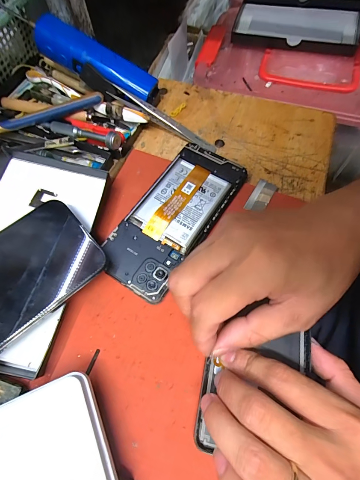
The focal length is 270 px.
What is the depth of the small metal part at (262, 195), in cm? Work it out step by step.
Edges: (269, 182), (252, 210)
True size across the line of sight ≈ 3.2 cm
Apparent size = √((269 − 252)² + (210 − 182)²) = 33 px
Distance = focal length × true size / apparent size = 270 × 3.2 / 33 = 26.2 cm
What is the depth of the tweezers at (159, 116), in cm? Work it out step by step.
Edges: (81, 67), (214, 152)
True size across the line of sight ≈ 17.1 cm
Apparent size = √((214 − 81)² + (152 − 67)²) = 158 px
Distance = focal length × true size / apparent size = 270 × 17.1 / 158 = 29.2 cm
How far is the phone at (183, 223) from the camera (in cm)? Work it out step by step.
Edges: (216, 154), (123, 284)
True size across the line of sight ≈ 14.9 cm
Apparent size = √((216 − 123)² + (284 − 154)²) = 160 px
Distance = focal length × true size / apparent size = 270 × 14.9 / 160 = 25.1 cm
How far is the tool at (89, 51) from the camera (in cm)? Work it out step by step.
Edges: (34, 27), (151, 94)
True size across the line of sight ≈ 14.5 cm
Apparent size = √((151 − 34)² + (94 − 27)²) = 135 px
Distance = focal length × true size / apparent size = 270 × 14.5 / 135 = 29.0 cm
